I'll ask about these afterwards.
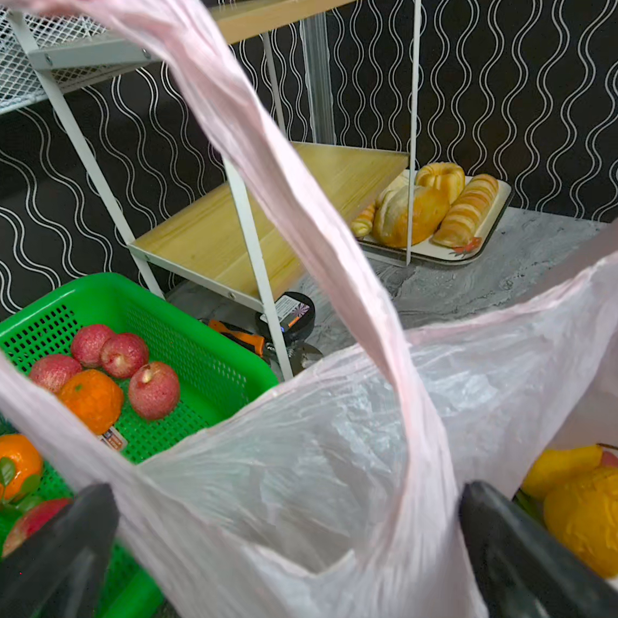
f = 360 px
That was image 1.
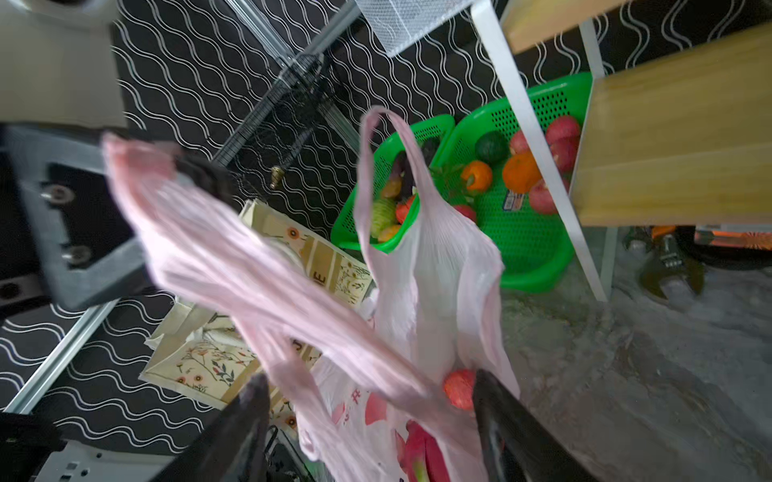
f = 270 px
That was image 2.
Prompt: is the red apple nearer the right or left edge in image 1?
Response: left

